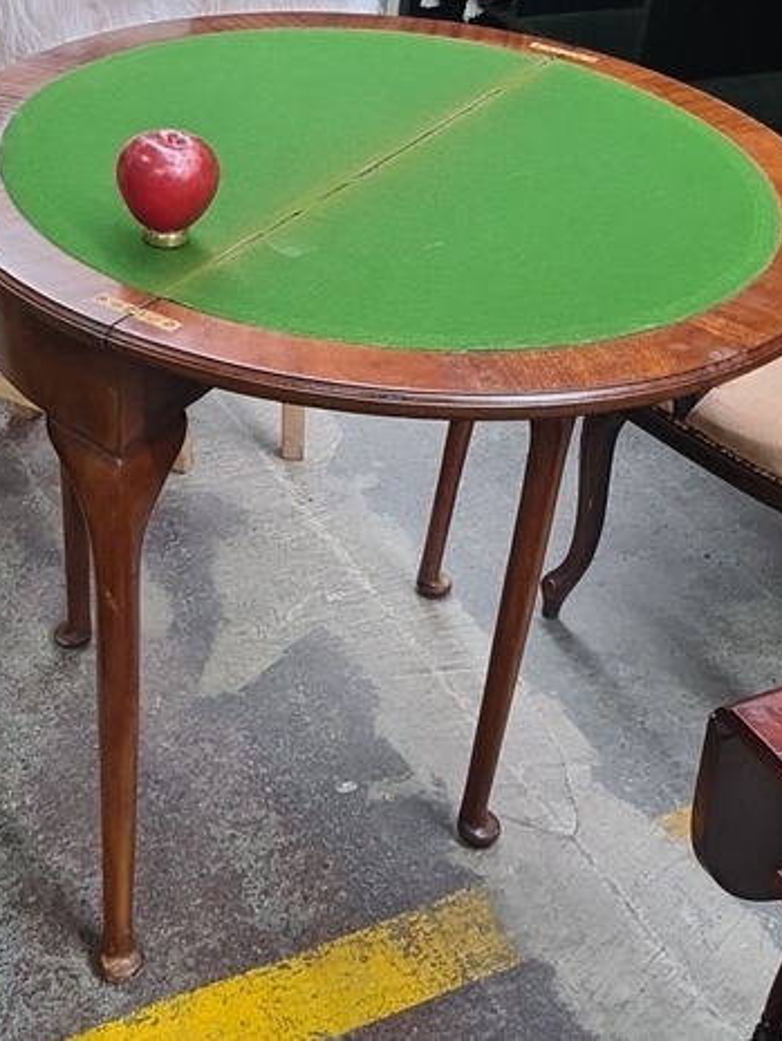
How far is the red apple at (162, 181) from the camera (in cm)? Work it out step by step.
Edges: (168, 128), (168, 249)
True size ≈ 10.3 cm
Size in pixels = 249 - 128 = 121 px
Focal length ≈ 1390 px
Distance = focal length × true size / size in pixels = 1390 × 10.3 / 121 = 118.3 cm
